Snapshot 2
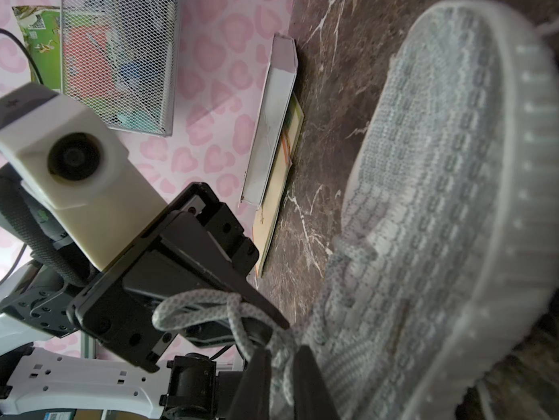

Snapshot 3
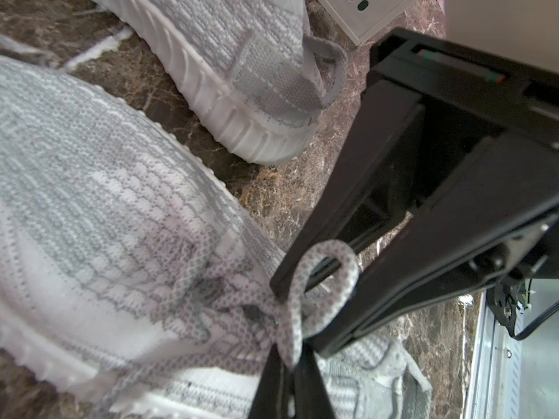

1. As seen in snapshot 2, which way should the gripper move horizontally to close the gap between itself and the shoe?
right
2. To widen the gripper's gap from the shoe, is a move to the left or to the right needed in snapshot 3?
right
